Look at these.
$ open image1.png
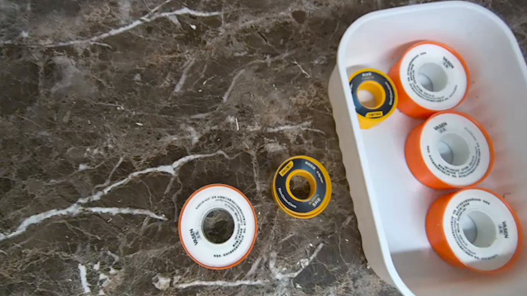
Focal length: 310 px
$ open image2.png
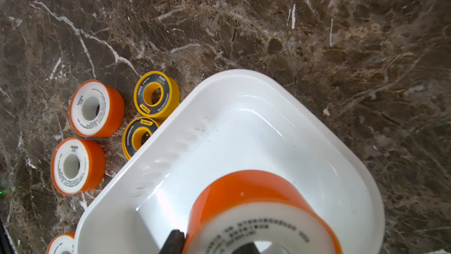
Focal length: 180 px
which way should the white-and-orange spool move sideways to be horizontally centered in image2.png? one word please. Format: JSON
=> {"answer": "right"}
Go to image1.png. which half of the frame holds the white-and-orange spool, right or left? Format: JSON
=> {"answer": "right"}
